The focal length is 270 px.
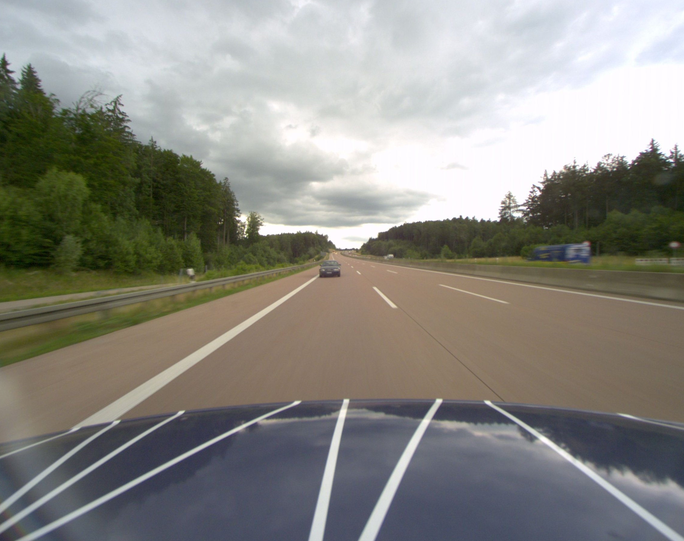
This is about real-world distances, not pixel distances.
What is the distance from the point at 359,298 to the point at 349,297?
2.20 ft

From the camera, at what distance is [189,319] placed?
828cm

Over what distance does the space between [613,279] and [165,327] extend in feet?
48.2

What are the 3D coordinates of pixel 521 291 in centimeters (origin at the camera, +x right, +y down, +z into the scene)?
(781, 88, 1179)

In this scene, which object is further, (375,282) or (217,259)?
(217,259)

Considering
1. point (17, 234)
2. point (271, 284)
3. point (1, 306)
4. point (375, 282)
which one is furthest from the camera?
point (17, 234)

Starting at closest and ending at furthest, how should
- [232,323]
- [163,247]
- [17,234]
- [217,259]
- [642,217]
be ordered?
[232,323] → [17,234] → [163,247] → [642,217] → [217,259]

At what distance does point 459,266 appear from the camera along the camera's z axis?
23.3 metres

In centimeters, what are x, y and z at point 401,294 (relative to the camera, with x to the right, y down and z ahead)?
(256, 103, 1178)

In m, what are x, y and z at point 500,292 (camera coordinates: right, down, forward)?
(6.70, 0.92, 11.50)

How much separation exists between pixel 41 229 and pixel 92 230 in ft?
14.1

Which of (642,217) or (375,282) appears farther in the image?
(642,217)

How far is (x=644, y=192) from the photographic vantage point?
70692 mm

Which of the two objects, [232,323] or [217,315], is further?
[217,315]

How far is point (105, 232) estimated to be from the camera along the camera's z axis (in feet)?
117

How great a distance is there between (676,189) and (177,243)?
124734 mm

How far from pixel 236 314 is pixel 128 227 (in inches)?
2118

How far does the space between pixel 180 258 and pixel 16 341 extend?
54.7 m

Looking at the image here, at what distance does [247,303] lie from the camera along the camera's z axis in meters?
10.8

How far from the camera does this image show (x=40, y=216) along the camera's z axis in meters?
29.0

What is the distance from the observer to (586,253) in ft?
65.6

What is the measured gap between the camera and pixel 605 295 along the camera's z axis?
9932 mm

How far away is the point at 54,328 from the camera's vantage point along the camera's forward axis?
19.0 ft
